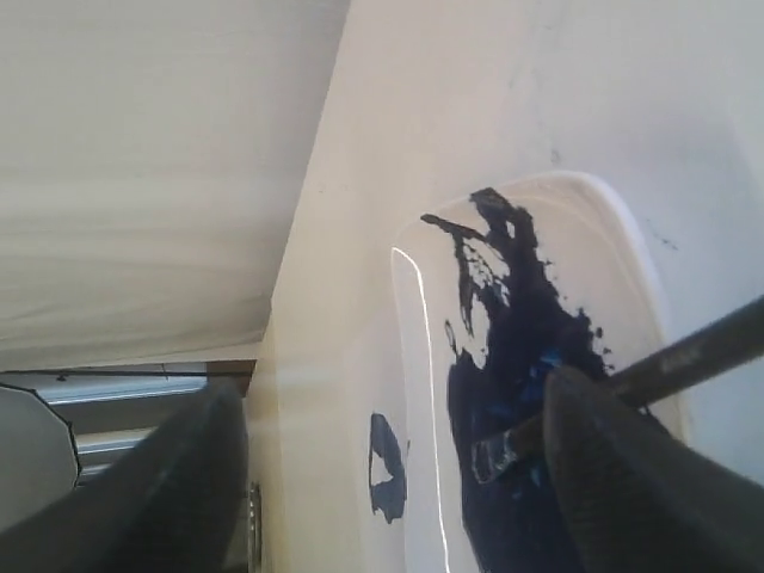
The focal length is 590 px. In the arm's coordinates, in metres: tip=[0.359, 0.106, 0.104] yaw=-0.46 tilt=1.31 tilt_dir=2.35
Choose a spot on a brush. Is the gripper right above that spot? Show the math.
Brush: pixel (692, 352)
Spot straight below the gripper: (686, 404)
Error right in the picture ≈ 0.004 m
Error up in the picture ≈ 0.013 m
Picture right, in the arm's axes = (cos(yaw), sin(yaw)) = (cos(-0.46), sin(-0.46)) = (0.896, -0.444)
Picture up, in the arm's axes = (-sin(yaw), cos(yaw)) = (0.444, 0.896)
Move = error right · picture right + error up · picture up = 0.004 · (0.896, -0.444) + 0.013 · (0.444, 0.896) = (0.009, 0.010) m
New position = tip + move = (0.359, 0.106) + (0.009, 0.010) = (0.368, 0.116) m
Length of the move = √(0.009² + 0.010²) = 0.013 m
Lined up (within 0.02 m)? 0.013 < 0.02, so yes
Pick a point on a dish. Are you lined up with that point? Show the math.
Dish: pixel (622, 240)
Spot straight below the gripper: (686, 404)
Error right in the picture ≈ -0.053 m
Error up in the picture ≈ 0.039 m
Picture right, in the arm's axes = (cos(yaw), sin(yaw)) = (cos(-0.46), sin(-0.46)) = (0.896, -0.444)
Picture up, in the arm's axes = (-sin(yaw), cos(yaw)) = (0.444, 0.896)
Move = error right · picture right + error up · picture up = -0.053 · (0.896, -0.444) + 0.039 · (0.444, 0.896) = (-0.030, 0.058) m
New position = tip + move = (0.359, 0.106) + (-0.030, 0.058) = (0.329, 0.164) m
Length of the move = √((-0.030)² + 0.058²) = 0.065 m
Lined up (within 0.02 m)? 0.065 ≥ 0.02, so no
